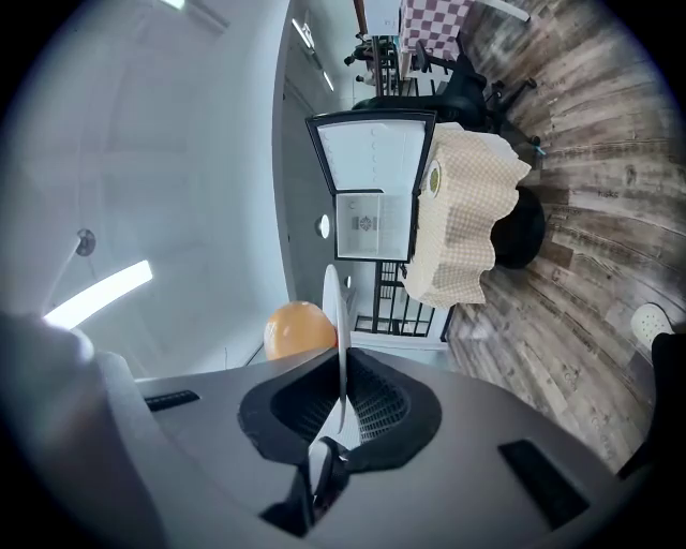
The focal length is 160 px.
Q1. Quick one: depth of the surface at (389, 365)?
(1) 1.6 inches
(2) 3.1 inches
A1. 2

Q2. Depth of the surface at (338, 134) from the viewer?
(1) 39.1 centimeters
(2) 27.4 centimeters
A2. 2

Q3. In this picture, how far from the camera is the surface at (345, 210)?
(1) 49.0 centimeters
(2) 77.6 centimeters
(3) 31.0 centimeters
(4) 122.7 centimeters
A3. 1

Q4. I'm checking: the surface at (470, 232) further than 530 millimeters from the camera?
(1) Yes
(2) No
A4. 2

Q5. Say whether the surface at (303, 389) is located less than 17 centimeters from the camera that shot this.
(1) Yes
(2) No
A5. 1

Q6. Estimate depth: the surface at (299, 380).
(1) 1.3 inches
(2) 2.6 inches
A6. 2

